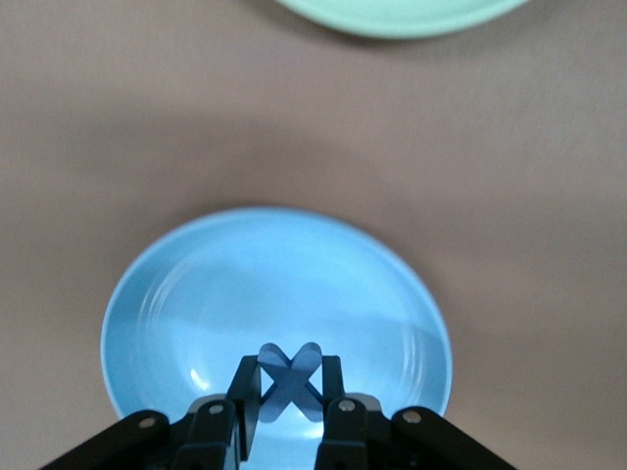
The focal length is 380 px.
pixel (230, 249) distance from viewpoint	20.5 cm
nearer to lens (pixel (321, 214) / pixel (471, 430))	pixel (321, 214)
pixel (41, 170) observed depth	21.0 cm
